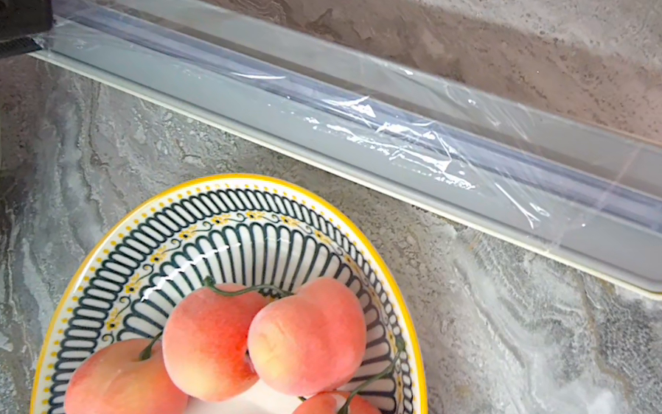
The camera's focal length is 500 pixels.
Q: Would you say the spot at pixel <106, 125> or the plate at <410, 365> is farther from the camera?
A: The spot at pixel <106, 125>
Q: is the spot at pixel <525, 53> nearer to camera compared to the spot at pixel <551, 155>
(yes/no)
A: No
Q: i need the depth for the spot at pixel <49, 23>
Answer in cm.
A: 26.6cm
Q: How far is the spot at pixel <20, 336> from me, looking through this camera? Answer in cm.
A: 37.6cm
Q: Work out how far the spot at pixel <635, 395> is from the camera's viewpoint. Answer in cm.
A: 20.2cm
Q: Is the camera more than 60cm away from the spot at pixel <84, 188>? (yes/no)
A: No
